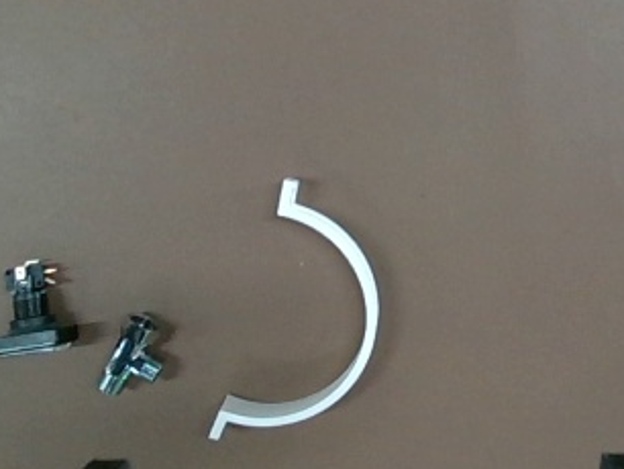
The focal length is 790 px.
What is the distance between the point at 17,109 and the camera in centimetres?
59.0

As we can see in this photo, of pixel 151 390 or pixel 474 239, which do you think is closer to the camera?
pixel 474 239

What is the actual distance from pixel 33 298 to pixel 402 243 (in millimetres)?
266

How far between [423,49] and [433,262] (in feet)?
0.499

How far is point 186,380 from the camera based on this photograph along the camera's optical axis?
0.605 metres

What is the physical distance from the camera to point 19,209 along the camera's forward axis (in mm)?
601

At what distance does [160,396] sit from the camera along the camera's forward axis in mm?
609

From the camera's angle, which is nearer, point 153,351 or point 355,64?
point 355,64

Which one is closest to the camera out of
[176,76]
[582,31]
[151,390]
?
[582,31]

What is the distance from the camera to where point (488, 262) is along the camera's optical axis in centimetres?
56.4

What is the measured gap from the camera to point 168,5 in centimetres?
56.5

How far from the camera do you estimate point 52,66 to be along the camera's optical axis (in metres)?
0.582

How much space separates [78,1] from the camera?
0.572 m

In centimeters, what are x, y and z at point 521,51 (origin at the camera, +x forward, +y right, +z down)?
(53.8, 14.7, -12.9)

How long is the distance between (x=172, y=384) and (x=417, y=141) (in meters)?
0.252

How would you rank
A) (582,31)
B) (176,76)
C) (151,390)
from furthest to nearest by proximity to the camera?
(151,390) > (176,76) > (582,31)

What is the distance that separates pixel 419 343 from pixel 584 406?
131mm

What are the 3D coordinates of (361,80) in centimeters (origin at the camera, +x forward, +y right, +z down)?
(55.5, 3.6, -10.9)

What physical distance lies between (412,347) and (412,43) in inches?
8.64

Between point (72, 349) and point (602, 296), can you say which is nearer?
point (602, 296)

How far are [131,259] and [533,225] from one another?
11.47 inches

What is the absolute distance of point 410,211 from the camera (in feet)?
1.854

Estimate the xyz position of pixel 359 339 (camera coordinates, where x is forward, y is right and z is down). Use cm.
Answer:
(58.4, 3.6, 7.6)
